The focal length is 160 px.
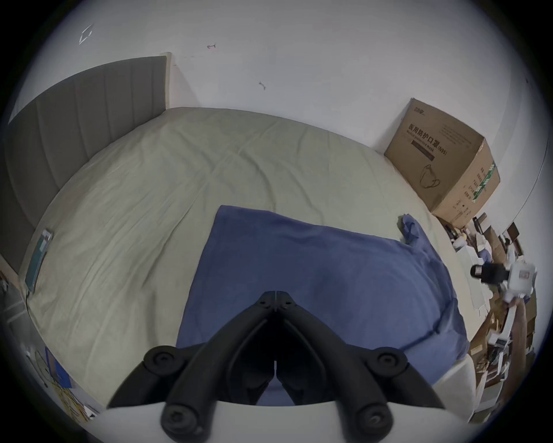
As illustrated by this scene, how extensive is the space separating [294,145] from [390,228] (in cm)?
42.7

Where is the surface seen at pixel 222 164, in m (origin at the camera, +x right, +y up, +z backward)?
(-0.137, 0.145, -0.379)

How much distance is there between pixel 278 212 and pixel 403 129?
1129mm

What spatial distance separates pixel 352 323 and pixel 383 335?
0.071 m

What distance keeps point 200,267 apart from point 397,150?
4.037 ft

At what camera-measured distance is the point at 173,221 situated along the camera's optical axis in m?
0.245

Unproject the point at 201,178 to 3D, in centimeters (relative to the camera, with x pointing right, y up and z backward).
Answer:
(-16.6, 9.5, -32.9)

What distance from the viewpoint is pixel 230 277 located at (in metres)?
0.209

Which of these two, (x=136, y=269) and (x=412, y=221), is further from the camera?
(x=412, y=221)

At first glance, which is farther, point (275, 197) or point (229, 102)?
point (229, 102)

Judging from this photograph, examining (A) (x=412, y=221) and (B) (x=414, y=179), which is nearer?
(A) (x=412, y=221)

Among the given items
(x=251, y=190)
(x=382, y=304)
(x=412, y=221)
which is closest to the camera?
(x=382, y=304)

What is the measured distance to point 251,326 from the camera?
67mm

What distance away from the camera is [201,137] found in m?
0.464

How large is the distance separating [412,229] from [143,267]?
0.630 metres

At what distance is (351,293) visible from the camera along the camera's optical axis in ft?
0.764

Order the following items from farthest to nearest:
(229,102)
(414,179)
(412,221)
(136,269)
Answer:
(229,102) > (414,179) > (412,221) > (136,269)

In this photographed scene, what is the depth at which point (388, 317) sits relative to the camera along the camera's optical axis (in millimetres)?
212

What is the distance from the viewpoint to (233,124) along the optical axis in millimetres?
598

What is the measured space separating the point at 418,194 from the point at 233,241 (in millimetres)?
947

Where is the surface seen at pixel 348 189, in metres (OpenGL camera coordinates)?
(0.205, 0.093, -0.438)

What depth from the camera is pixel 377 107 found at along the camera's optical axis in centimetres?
73.5

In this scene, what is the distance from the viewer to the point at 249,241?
253mm
